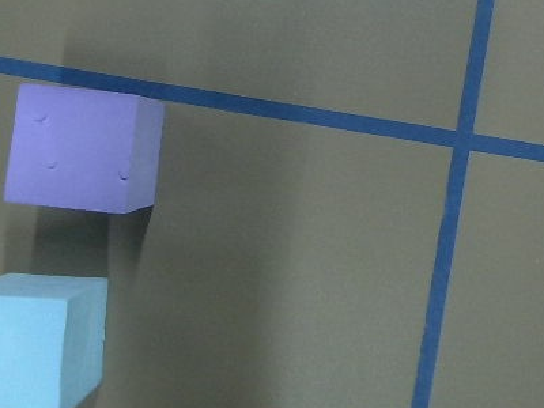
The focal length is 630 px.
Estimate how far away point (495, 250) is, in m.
0.370
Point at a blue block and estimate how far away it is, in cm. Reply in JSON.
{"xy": [23, 361], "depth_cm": 30.4}
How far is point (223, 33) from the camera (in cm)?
37.9
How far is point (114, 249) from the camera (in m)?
0.371
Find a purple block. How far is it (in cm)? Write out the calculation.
Position in the image: (83, 144)
Edge pixels: (11, 141), (157, 157)
Apparent span = √((157 − 11)² + (157 − 141)²) = 147 px
Actual span ≈ 7.8 cm
Distance from the camera = focal length × actual span / apparent span = 630 × 7.8 / 147 = 33.4 cm
